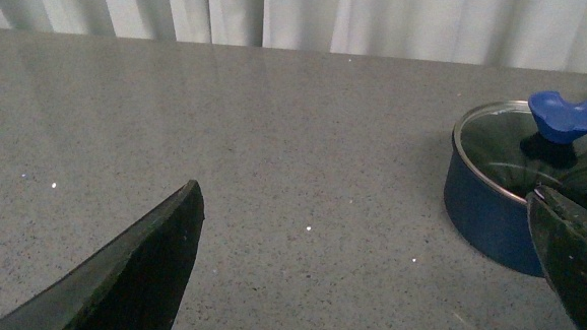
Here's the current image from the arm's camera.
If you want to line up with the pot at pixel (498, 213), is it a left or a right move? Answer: Right
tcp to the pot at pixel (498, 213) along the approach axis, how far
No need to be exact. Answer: 7 inches
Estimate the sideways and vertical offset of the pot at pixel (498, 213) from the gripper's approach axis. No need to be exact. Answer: Right: 5 inches / down: 7 inches
